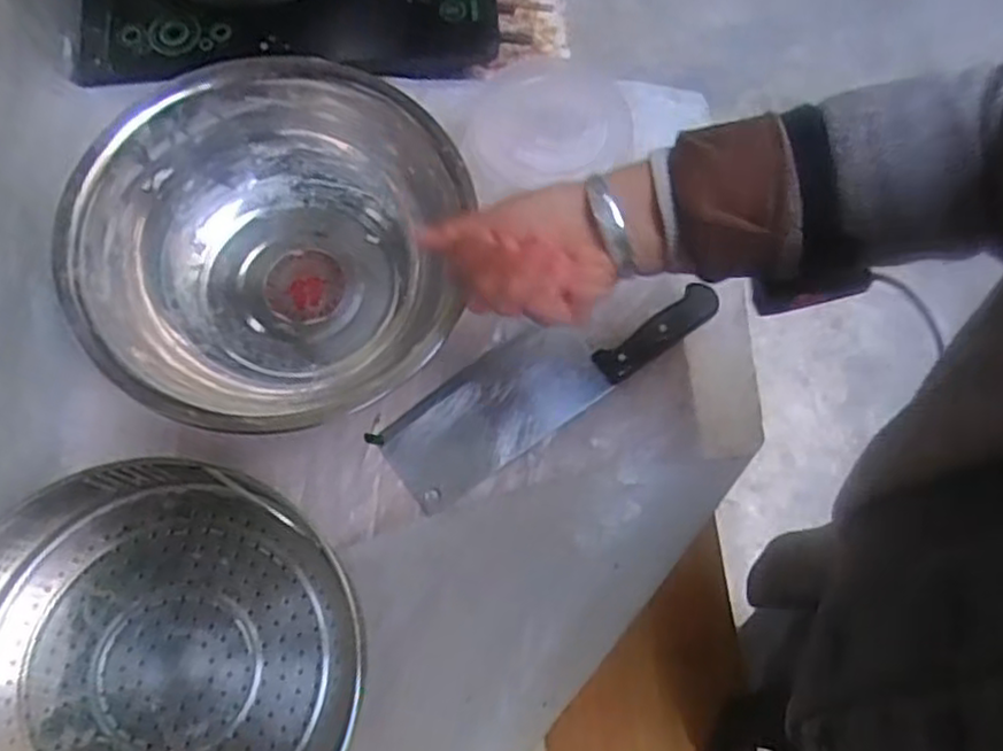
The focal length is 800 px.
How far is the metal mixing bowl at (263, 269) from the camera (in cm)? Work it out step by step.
Opposite edges: (59, 206), (475, 206)
Actual size ≈ 31.0 cm
Size in the image = 475 - 59 = 416 px
Depth = focal length * actual size / size in the image = 800 * 31.0 / 416 = 59.6 cm
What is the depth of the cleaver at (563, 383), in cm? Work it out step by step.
Opposite edges: (405, 488), (702, 283)
Actual size ≈ 28.1 cm
Size in the image = sqrt((702 - 405)^2 + (488 - 283)^2) = 361 px
Depth = focal length * actual size / size in the image = 800 * 28.1 / 361 = 62.3 cm
